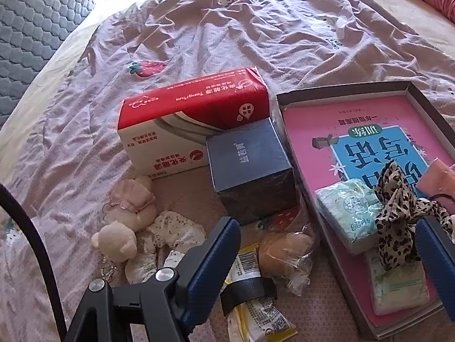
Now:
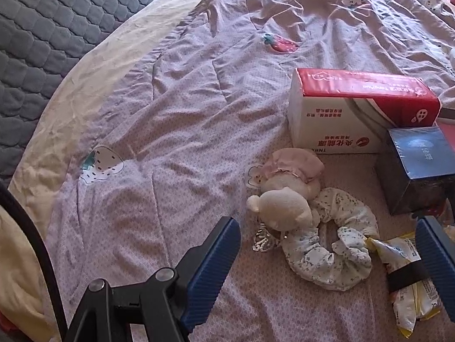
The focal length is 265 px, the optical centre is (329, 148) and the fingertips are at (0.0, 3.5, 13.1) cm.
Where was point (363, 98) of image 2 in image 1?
[172, 114]
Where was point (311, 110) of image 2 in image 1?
[129, 140]
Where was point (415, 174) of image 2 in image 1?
[224, 184]
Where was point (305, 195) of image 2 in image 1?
[133, 225]
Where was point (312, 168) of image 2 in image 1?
[137, 197]
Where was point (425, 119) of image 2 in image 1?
[255, 113]
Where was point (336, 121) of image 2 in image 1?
[157, 143]
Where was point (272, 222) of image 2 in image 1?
[106, 256]
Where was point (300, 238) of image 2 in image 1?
[140, 266]
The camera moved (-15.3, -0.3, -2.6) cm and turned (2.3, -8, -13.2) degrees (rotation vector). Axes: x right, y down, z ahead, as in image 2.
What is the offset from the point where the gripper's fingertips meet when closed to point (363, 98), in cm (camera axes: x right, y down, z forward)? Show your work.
In image 1: (172, 114)
Lens distortion: too large to triangulate
Estimated depth ≈ 28.1 cm
Right of the camera = (x − centre x) × depth / focal length = (363 − 329) × 28.1 / 265 = 3.6 cm
Down from the camera = (y − centre y) × depth / focal length = (98 − 148) × 28.1 / 265 = -5.3 cm
From the fingertips = (right, down, depth) − fingertips = (3.6, -5.3, 28.1) − (0.0, 3.5, 13.1) = (3.6, -8.8, 15.0) cm
If I closed now, would that point be between the fingertips? no
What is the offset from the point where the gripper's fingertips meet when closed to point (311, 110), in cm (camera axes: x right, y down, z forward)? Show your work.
In image 1: (129, 140)
Lens distortion: too large to triangulate
Estimated depth ≈ 27.4 cm
Right of the camera = (x − centre x) × depth / focal length = (311 − 329) × 27.4 / 265 = -1.9 cm
Down from the camera = (y − centre y) × depth / focal length = (110 − 148) × 27.4 / 265 = -3.9 cm
From the fingertips = (right, down, depth) − fingertips = (-1.9, -3.9, 27.4) − (0.0, 3.5, 13.1) = (-1.9, -7.4, 14.3) cm
If I closed now, would that point be between the fingertips? no
